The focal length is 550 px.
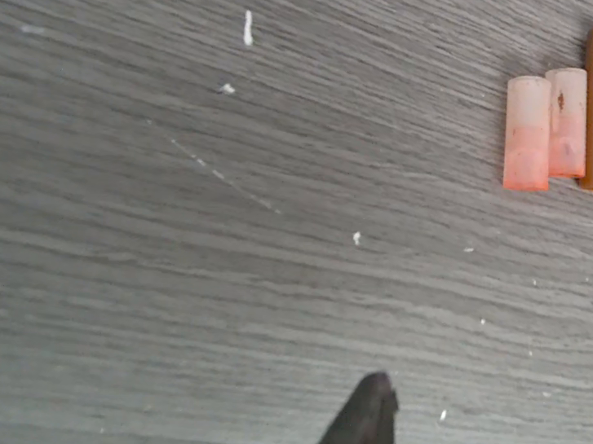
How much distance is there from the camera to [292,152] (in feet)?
0.58

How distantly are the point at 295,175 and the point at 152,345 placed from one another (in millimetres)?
53

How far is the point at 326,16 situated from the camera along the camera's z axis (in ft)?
0.58

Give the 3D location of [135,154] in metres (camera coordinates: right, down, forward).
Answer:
(-0.041, -0.019, 0.174)

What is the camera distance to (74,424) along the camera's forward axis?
0.17 meters

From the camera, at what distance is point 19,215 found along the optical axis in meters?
0.17

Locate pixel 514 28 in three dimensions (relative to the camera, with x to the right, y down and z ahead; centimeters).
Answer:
(7.6, -6.5, 18.2)

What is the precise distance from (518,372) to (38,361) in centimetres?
13.2

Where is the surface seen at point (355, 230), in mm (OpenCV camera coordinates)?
(19, 3, 179)

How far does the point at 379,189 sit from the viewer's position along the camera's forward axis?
179 mm

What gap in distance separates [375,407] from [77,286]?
4.13 inches

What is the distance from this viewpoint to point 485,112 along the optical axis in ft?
0.59

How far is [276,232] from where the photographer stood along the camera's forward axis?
0.581 feet

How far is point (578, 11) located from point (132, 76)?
6.01 inches

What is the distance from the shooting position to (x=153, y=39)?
0.17 metres

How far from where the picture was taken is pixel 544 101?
17.0 centimetres

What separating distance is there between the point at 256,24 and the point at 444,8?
62 millimetres

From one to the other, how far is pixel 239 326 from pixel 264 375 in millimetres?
15
